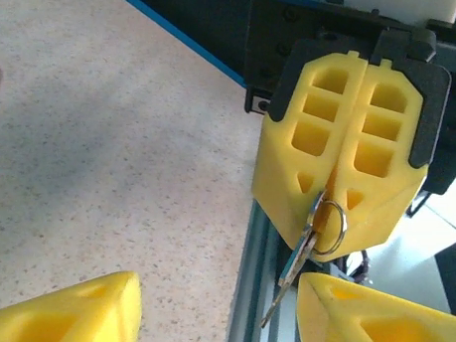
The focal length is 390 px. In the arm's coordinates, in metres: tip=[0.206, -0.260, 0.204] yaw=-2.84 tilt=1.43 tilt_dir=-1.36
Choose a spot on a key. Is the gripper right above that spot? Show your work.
Key: pixel (301, 256)
Going straight down, the gripper lands: below the picture
Offset right in the picture ≈ 0.023 m
Offset up in the picture ≈ 0.016 m
Picture right, in the arm's axes = (cos(yaw), sin(yaw)) = (cos(-2.84), sin(-2.84)) = (-0.955, -0.297)
Picture up, in the arm's axes = (-sin(yaw), cos(yaw)) = (0.297, -0.955)
Move = offset right × picture right + offset up × picture up = 0.023 × (-0.955, -0.297) + 0.016 × (0.297, -0.955) = (-0.017, -0.022) m
Target = tip + move = (0.206, -0.260) + (-0.017, -0.022) = (0.189, -0.282) m
Distance to move = √((-0.017)² + (-0.022)²) = 0.028 m
Lined up (within 0.02 m)? 0.028 ≥ 0.02, so no
